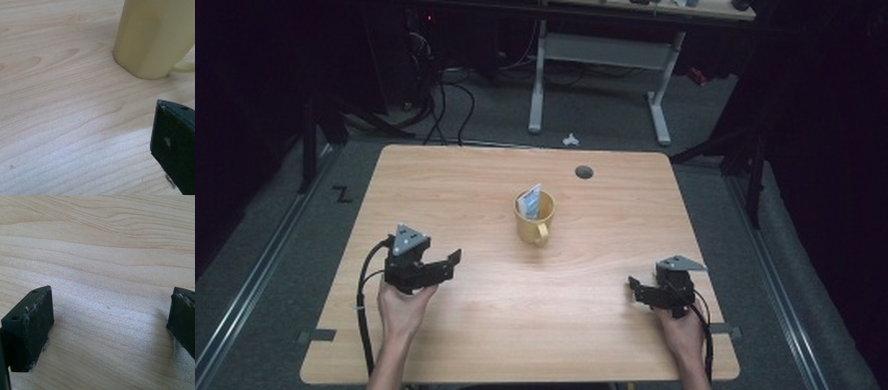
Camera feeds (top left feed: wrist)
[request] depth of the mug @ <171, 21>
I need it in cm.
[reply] About 22.9 centimeters.
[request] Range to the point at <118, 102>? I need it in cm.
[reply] About 25.8 centimeters.
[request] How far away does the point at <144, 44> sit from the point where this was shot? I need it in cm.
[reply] About 25.6 centimeters.
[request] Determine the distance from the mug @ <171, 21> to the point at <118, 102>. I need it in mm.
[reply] About 87 millimeters.
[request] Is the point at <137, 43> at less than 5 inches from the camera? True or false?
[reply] False.
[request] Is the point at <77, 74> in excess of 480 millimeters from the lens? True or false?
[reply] False.
